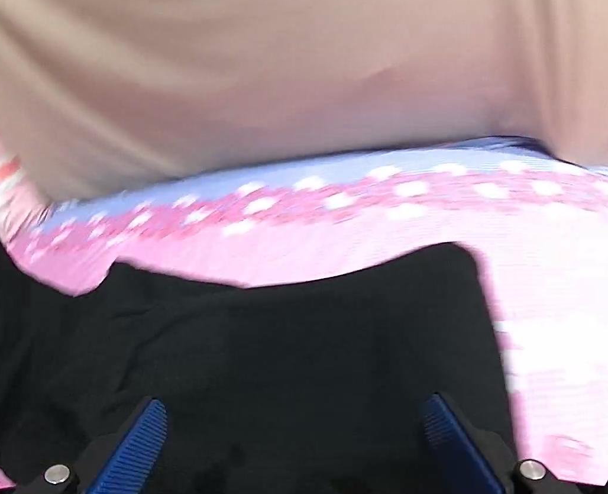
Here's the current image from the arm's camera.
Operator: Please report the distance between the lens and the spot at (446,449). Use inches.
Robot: From the viewpoint of this photo, the spot at (446,449) is 3.5in away.
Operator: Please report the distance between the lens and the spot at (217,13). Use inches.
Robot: From the viewpoint of this photo, the spot at (217,13) is 15.8in away.
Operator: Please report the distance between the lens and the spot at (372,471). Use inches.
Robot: From the viewpoint of this photo, the spot at (372,471) is 5.9in away.
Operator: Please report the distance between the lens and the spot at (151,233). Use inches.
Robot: From the viewpoint of this photo, the spot at (151,233) is 18.8in away.
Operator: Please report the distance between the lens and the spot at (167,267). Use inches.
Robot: From the viewpoint of this photo, the spot at (167,267) is 15.3in away.
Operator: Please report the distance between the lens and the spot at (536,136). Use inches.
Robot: From the viewpoint of this photo, the spot at (536,136) is 19.0in away.
